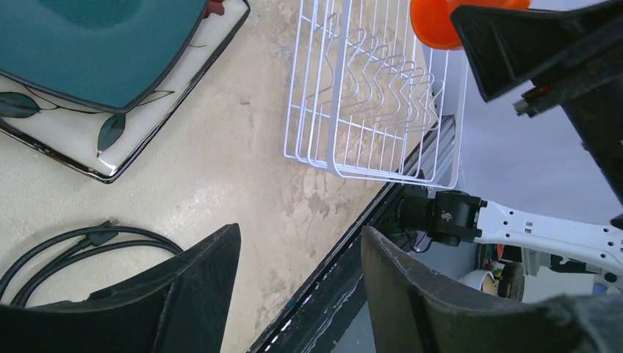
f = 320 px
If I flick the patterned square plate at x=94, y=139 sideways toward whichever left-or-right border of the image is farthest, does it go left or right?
right
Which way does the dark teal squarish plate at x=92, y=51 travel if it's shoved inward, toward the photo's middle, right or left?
right
